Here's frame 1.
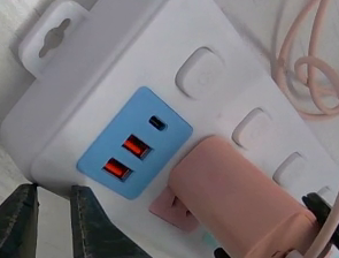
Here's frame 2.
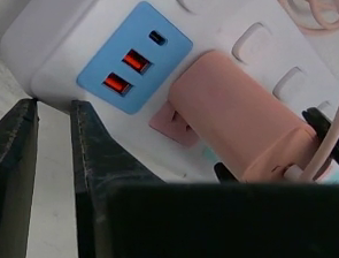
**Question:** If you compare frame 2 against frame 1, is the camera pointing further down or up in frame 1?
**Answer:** up

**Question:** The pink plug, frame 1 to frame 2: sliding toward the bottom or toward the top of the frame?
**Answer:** toward the top

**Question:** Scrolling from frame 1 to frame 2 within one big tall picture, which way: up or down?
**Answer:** down

